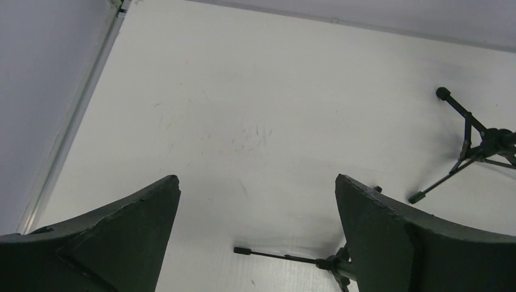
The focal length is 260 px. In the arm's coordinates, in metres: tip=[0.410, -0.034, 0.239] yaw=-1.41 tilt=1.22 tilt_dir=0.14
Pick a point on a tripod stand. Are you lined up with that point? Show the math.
Tripod stand: pixel (499, 138)
Spot straight below the gripper: (254, 216)
Offset right in the image: about 0.302 m
Offset up in the image: about 0.086 m
Image right, in the arm's axes = (cos(yaw), sin(yaw)) = (cos(-1.41), sin(-1.41)) = (0.160, -0.987)
Image up, in the arm's axes = (-sin(yaw), cos(yaw)) = (0.987, 0.160)
Move = offset right * image right + offset up * image up = 0.302 * (0.160, -0.987) + 0.086 * (0.987, 0.160) = (0.133, -0.284) m
New position = tip + move = (0.410, -0.034) + (0.133, -0.284) = (0.543, -0.318) m
Length of the move = sqrt(0.133^2 + (-0.284)^2) = 0.314 m
Lined up (within 0.02 m)? 0.314 >= 0.02, so no
